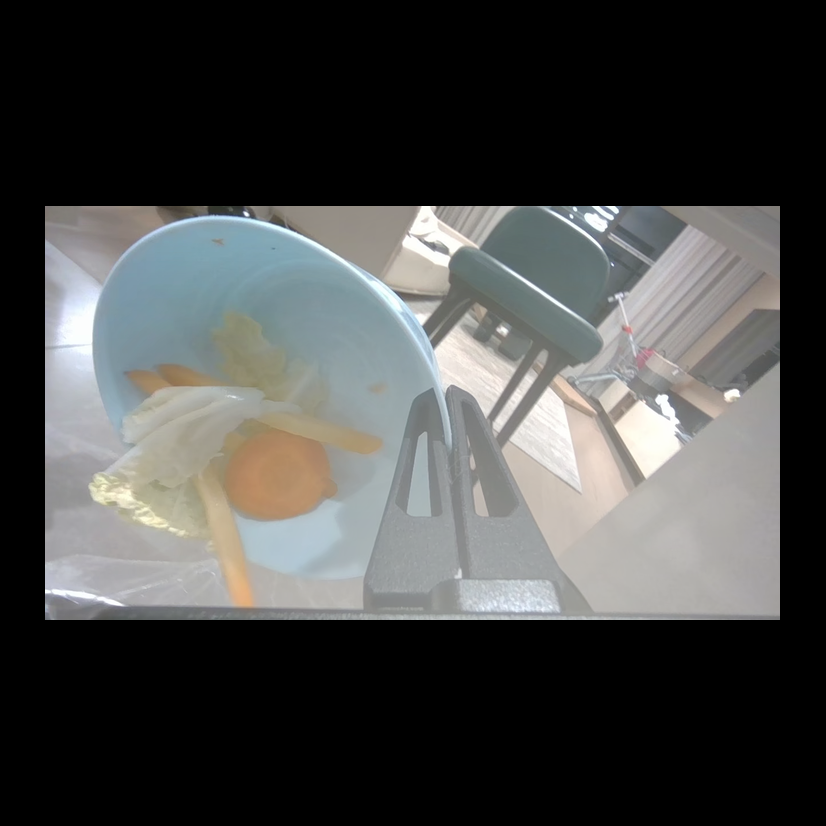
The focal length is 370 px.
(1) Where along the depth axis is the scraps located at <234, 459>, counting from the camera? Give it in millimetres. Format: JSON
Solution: {"answer_mm": 142}
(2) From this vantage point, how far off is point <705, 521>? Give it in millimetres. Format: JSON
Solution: {"answer_mm": 555}
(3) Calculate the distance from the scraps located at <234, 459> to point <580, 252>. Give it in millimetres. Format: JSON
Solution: {"answer_mm": 1259}
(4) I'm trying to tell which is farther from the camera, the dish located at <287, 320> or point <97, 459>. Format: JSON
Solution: {"answer": "point <97, 459>"}
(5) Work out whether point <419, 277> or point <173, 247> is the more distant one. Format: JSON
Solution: {"answer": "point <419, 277>"}
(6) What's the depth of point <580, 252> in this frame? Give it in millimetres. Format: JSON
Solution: {"answer_mm": 1134}
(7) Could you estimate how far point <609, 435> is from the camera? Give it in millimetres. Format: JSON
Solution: {"answer_mm": 2923}
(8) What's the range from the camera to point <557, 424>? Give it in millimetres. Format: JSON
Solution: {"answer_mm": 2387}
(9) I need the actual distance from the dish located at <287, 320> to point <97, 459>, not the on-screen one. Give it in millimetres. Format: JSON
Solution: {"answer_mm": 739}
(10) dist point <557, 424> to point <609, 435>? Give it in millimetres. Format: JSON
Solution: {"answer_mm": 820}
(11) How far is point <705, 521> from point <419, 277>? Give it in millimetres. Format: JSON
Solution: {"answer_mm": 2571}
